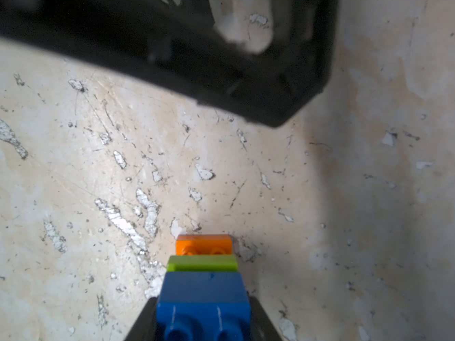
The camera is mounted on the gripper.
Along the tool's pointing axis, how far past the tip is the lime-green brick at [193, 265]? Answer: 0.9 centimetres.
Please report the distance between the lens and the blue brick at [202, 305]. Answer: 7.5 centimetres or so.
need to line up on the blue brick at [202, 305], how much each way Answer: Needs 0.2 centimetres to the right and 2.0 centimetres up to point at the blue brick at [202, 305].
Could you tell me the side and height adjustment to line the gripper up with the lime-green brick at [193, 265]? Answer: Move 0.1 centimetres to the left and 1.4 centimetres up to align with the lime-green brick at [193, 265].
